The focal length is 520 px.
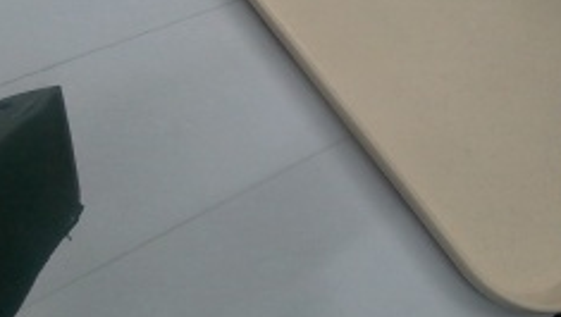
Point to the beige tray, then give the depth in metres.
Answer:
[454, 108], 0.241 metres

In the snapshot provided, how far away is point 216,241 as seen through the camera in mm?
197

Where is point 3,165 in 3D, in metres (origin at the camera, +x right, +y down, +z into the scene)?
(-0.037, 0.001, 0.071)

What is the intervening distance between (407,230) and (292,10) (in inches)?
4.78

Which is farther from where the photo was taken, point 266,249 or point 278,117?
point 278,117

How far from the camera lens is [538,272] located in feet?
0.68

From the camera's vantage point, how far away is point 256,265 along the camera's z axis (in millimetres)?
194

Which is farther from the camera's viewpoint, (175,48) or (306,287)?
(175,48)

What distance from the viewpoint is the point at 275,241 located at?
20.0 centimetres

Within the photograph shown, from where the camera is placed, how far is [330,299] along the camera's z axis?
0.630 ft

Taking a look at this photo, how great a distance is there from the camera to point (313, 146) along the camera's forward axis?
223 mm

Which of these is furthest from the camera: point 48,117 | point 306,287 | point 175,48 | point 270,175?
point 175,48

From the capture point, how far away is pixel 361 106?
0.770 feet

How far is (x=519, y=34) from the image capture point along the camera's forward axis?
0.27 m

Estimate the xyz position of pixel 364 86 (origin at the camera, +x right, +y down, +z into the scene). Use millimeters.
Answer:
(39, -33, 240)

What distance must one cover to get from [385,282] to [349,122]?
6.9cm

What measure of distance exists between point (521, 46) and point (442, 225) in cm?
12.2

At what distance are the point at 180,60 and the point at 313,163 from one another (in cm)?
7.7
